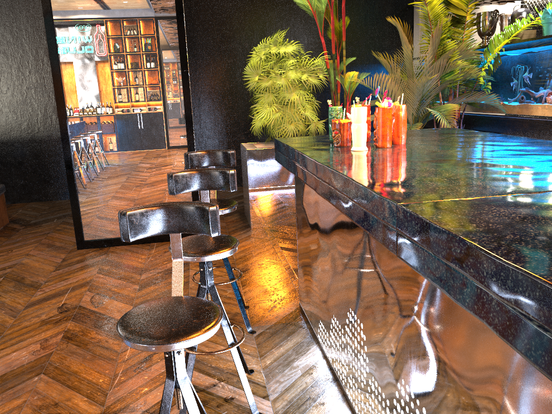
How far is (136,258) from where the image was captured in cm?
461

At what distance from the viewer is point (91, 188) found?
4.88 m

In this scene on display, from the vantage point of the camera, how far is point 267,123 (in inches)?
210

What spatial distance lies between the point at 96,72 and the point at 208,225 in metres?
3.62

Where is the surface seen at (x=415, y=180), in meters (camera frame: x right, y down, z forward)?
(0.44, -0.09, 1.58)

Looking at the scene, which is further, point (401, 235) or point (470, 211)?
point (401, 235)

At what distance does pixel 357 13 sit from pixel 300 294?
223 inches

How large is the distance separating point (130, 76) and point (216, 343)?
2.89 meters

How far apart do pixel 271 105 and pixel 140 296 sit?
2.39 meters

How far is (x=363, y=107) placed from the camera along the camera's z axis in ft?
7.58

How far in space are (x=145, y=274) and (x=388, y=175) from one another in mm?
2994

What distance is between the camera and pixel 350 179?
5.41 feet

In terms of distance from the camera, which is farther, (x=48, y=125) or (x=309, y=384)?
(x=48, y=125)

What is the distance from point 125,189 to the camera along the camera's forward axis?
494 centimetres

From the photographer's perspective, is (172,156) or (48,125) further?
(48,125)

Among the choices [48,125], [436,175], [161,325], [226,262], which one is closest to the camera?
[161,325]

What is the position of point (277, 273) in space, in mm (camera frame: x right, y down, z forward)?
(11, 547, 4072)

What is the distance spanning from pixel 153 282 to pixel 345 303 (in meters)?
2.18

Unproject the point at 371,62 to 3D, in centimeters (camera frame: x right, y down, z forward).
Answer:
(151, -228, 781)

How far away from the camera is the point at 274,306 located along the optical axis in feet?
11.3

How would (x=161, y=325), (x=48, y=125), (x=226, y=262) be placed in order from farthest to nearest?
(x=48, y=125) > (x=226, y=262) > (x=161, y=325)

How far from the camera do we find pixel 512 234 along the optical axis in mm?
978

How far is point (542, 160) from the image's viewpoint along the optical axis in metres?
1.83
